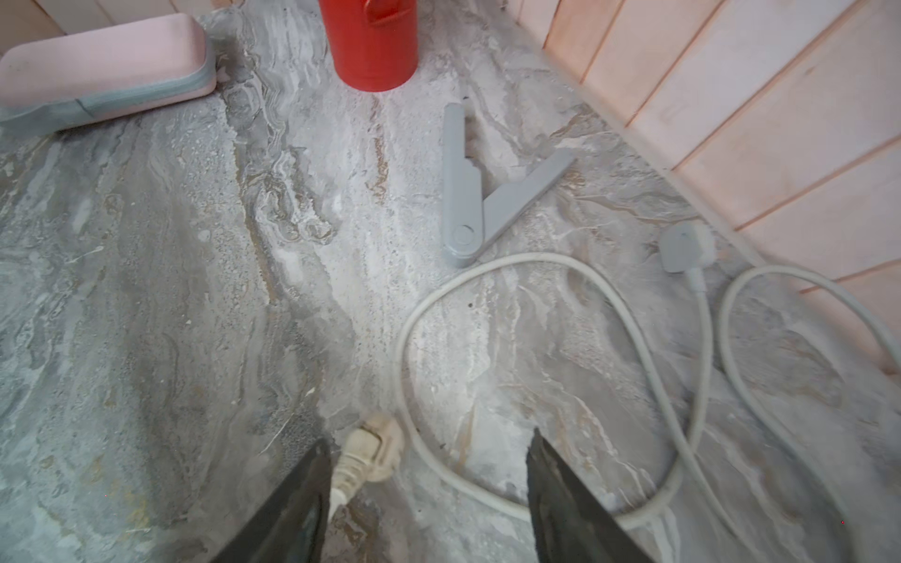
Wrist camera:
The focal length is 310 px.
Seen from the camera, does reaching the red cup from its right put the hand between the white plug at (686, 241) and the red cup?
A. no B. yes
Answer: B
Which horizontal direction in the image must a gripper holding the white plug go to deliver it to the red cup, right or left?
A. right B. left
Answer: B
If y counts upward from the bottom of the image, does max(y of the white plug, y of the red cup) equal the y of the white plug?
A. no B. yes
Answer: A
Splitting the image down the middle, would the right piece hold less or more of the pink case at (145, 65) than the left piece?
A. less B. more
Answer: A
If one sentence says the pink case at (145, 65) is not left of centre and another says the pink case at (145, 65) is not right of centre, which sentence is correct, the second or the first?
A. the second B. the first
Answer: A
